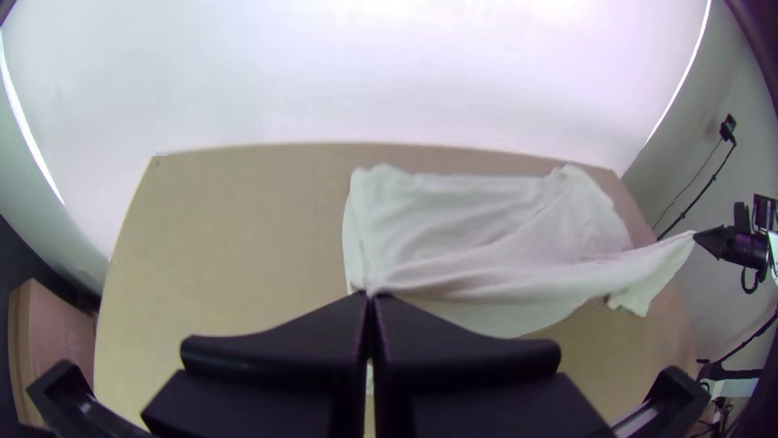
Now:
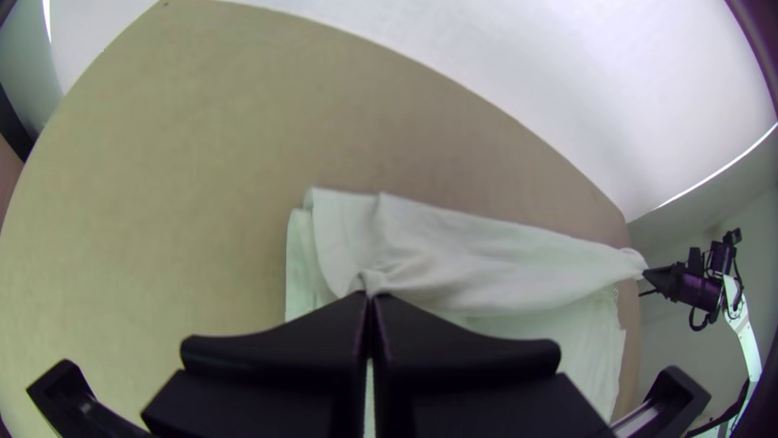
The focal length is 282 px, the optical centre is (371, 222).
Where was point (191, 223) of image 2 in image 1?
[243, 324]
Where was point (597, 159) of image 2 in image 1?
[561, 138]
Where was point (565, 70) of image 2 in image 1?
[489, 85]
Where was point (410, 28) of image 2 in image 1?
[348, 117]
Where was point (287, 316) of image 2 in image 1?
hidden
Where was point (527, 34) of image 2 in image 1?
[441, 74]
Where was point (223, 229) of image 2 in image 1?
[265, 322]
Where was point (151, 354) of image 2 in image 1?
hidden
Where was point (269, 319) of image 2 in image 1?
hidden
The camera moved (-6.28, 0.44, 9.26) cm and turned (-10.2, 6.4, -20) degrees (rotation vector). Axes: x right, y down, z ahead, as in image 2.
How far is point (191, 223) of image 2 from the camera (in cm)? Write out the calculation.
Match in image 1: (243, 324)
Lens distortion: too large to triangulate
Depth ≈ 16.2 cm
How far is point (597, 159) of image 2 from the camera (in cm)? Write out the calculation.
Match in image 1: (561, 138)
Lens distortion: too large to triangulate
Depth ≈ 49.6 cm
